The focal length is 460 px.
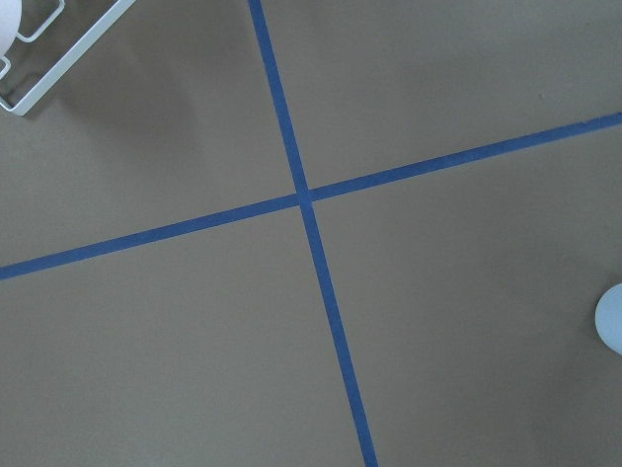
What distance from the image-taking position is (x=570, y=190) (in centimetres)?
36.9

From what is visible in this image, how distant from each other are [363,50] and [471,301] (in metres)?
0.219

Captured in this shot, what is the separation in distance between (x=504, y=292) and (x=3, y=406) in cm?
41.1

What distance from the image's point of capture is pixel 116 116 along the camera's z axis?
36.9 centimetres

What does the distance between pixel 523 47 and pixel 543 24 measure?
26 millimetres

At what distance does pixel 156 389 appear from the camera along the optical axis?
365 millimetres

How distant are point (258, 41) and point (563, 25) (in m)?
0.247

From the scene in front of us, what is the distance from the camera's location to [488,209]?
369 millimetres

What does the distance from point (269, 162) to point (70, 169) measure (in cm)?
15.9

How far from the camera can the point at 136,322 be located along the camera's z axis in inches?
14.39

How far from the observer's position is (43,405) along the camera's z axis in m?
0.364

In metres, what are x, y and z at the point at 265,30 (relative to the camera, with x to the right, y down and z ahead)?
(-0.037, -0.164, 0.370)

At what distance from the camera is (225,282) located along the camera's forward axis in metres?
0.366

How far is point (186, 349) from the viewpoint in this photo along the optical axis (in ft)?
1.198

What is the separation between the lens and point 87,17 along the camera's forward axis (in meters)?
0.369

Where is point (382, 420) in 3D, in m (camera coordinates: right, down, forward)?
(0.057, 0.149, 0.365)

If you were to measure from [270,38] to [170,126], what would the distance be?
107 mm

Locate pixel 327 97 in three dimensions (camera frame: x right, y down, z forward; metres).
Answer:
(0.013, -0.109, 0.369)
